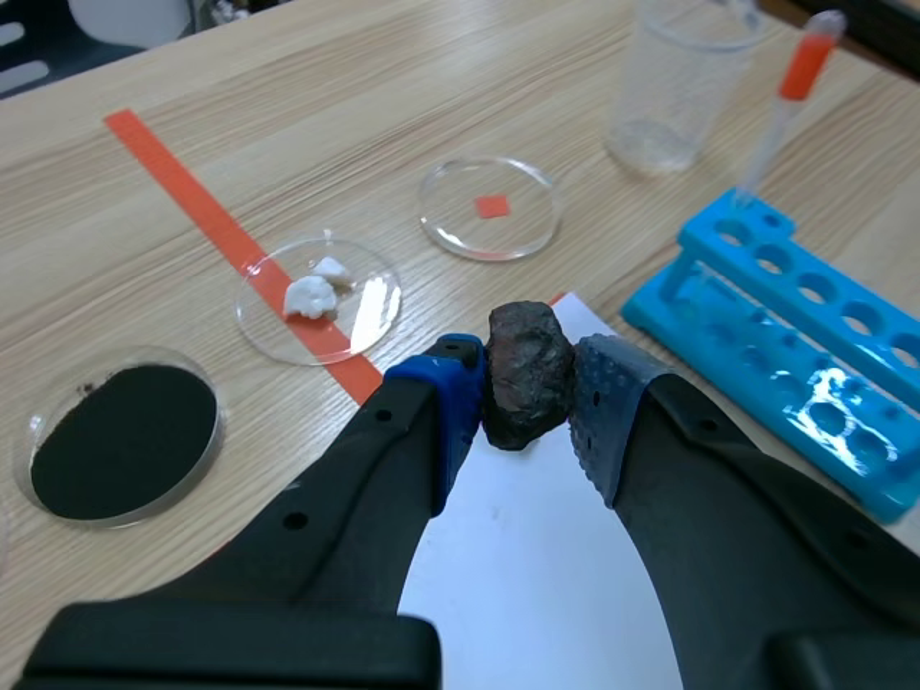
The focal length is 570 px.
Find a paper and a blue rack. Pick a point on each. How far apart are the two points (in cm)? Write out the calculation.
Paper: at (528, 578), depth ≈ 24.2 cm
Blue rack: at (787, 341), depth ≈ 30.2 cm
Difference in the image plane ≈ 17.9 cm
Depth difference = 30.2 - 24.2 = 6.0 cm
Total distance = √(difference in the image plane² + depth difference²) = √(17.9² + 6.0²) = 18.9 cm
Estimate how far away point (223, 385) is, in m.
0.28
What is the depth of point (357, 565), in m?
0.08
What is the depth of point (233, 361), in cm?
28.9
